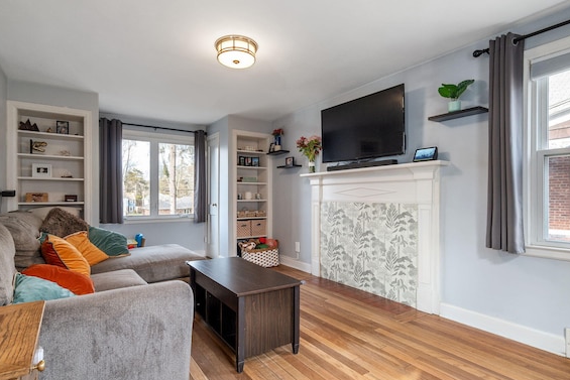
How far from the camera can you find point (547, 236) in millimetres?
2334

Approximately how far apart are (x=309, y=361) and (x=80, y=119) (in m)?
3.98

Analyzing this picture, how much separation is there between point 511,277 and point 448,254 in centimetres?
50

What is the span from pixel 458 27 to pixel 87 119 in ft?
13.3

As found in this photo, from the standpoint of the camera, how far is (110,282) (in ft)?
7.28

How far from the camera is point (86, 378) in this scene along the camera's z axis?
1.09m

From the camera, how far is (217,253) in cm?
524

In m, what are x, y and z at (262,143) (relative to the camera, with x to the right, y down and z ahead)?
(-0.39, -0.81, 5.47)

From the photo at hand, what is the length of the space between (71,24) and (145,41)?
52 cm

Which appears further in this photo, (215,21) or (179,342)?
(215,21)

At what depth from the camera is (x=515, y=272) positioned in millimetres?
2442

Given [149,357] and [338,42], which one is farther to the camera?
[338,42]

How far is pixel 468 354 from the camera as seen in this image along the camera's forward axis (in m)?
2.18

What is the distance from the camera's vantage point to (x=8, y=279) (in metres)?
1.22

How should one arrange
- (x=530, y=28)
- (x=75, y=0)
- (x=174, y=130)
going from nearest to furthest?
(x=75, y=0), (x=530, y=28), (x=174, y=130)

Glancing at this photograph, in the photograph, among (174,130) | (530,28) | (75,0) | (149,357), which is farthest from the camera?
(174,130)

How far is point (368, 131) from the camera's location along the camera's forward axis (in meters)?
3.50

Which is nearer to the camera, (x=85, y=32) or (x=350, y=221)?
(x=85, y=32)

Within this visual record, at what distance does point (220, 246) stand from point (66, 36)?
3.46 m

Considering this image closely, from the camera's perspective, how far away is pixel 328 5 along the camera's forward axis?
2.15 m

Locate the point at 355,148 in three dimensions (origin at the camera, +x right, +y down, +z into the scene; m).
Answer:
(0.82, -0.48, 3.65)

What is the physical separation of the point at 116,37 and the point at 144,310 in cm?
230

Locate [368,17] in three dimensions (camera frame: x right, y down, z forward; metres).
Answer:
(0.60, -1.25, 2.31)
